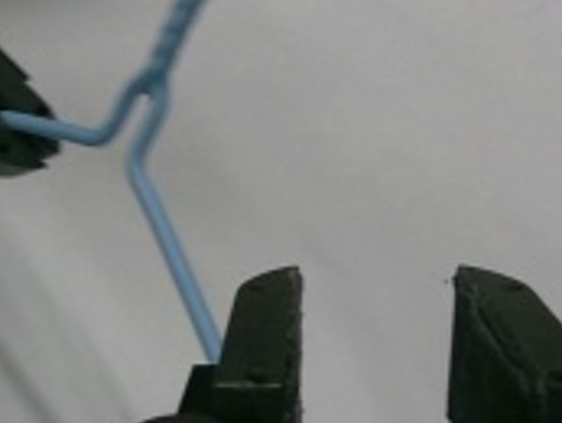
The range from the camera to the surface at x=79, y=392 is 9in.
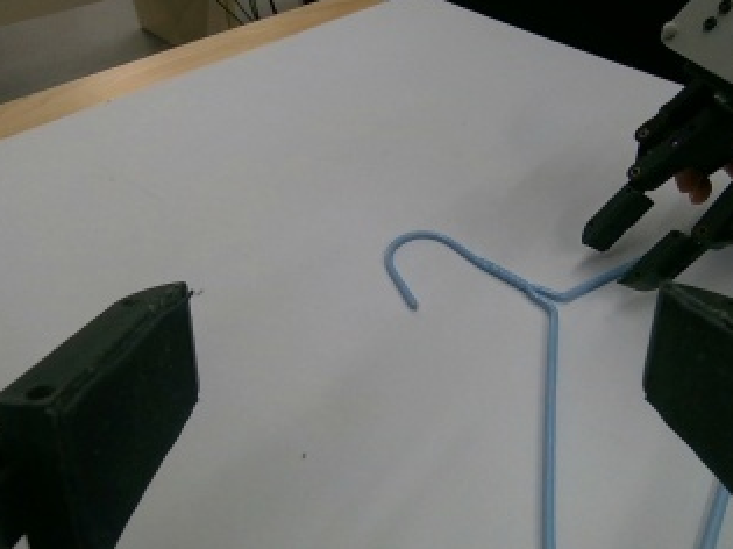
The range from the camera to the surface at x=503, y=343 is 10in.
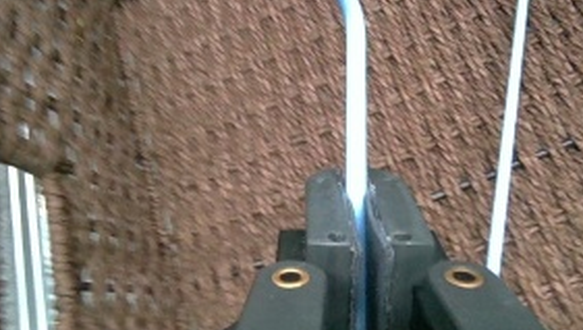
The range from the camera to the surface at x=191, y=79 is 10in.
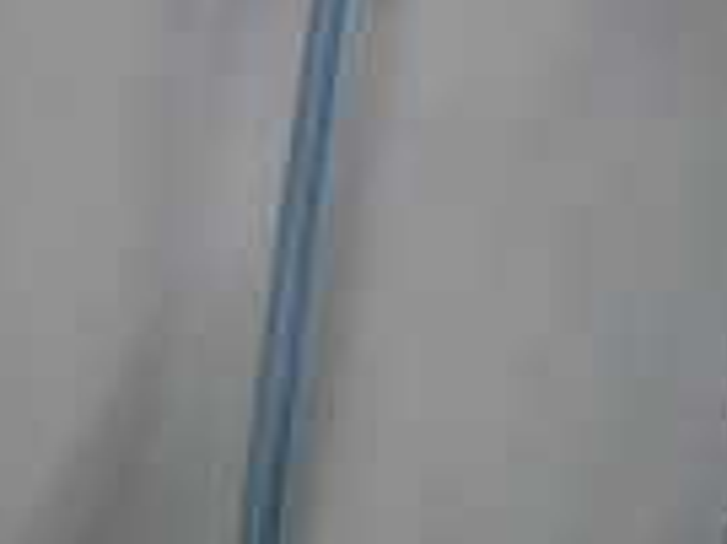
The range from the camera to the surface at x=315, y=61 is 7in.
